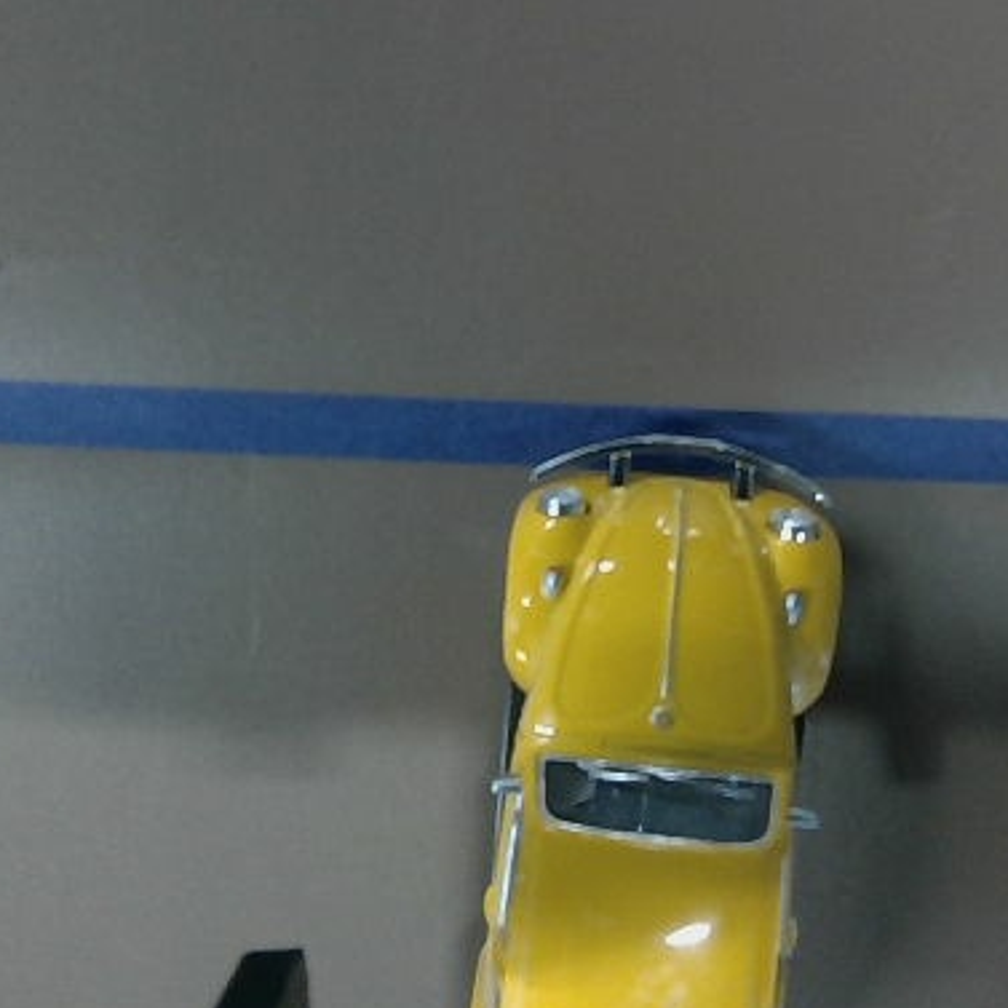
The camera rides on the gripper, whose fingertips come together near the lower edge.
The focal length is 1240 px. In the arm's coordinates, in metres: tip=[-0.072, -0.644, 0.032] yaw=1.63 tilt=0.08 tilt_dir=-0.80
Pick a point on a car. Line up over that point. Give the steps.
Car: pixel (669, 610)
Where the gripper would land: (669, 975)
Gap right in the image: about 0.000 m
Gap up in the image: about 0.046 m
Image right, in the arm's axes = (cos(yaw), sin(yaw)) = (cos(1.63), sin(1.63)) = (-0.059, 0.998)
Image up, in the arm's axes = (-sin(yaw), cos(yaw)) = (-0.998, -0.059)
Move = gap right * image right + gap up * image up = 0.000 * (-0.059, 0.998) + 0.046 * (-0.998, -0.059) = (-0.046, -0.003) m
Target = tip + move = (-0.072, -0.644) + (-0.046, -0.003) = (-0.118, -0.647) m
Distance to move = sqrt((-0.046)^2 + (-0.003)^2) = 0.046 m
Lined up before moving (within 0.02 m)? 0.046 >= 0.02, so no
